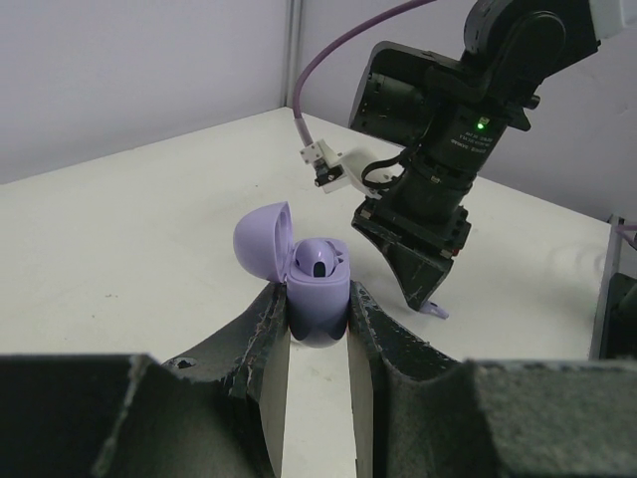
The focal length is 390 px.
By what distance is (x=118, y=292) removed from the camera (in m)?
0.389

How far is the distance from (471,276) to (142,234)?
1.323 feet

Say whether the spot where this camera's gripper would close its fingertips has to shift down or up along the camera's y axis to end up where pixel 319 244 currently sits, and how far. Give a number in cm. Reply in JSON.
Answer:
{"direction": "up", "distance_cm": 1.8}

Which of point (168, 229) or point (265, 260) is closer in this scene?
point (265, 260)

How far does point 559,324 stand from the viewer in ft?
1.399

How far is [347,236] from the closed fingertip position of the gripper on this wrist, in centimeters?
37.1

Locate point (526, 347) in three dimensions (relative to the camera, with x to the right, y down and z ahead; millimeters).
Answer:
(210, 106, 393)

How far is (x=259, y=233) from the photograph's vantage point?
0.122m

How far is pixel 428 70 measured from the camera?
0.281 metres

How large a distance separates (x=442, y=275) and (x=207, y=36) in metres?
0.629

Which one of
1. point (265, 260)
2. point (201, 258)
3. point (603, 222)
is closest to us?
point (265, 260)

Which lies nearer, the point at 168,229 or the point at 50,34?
the point at 168,229

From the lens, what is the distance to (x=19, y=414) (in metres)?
0.031

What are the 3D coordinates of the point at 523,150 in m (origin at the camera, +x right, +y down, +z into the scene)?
(0.376, -0.170, 0.714)

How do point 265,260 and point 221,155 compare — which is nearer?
point 265,260

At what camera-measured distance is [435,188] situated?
32.9cm

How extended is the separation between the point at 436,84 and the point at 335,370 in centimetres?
24.7

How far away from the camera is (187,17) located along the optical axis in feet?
2.184

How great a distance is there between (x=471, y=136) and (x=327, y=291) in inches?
9.16

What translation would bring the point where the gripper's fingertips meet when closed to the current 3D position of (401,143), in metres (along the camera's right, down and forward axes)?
(0.067, -0.098, 0.167)

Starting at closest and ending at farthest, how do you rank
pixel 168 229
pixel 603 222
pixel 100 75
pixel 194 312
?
pixel 194 312
pixel 168 229
pixel 100 75
pixel 603 222

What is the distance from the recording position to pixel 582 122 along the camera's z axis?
0.644 m

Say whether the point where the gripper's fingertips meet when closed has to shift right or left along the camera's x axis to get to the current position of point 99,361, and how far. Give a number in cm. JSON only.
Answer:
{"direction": "left", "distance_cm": 2.0}

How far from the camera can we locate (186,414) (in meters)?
0.047

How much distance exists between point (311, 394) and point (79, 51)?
22.63 inches

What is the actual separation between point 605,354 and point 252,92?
2.567 feet

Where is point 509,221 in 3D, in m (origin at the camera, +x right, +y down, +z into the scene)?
(0.294, -0.033, 0.600)
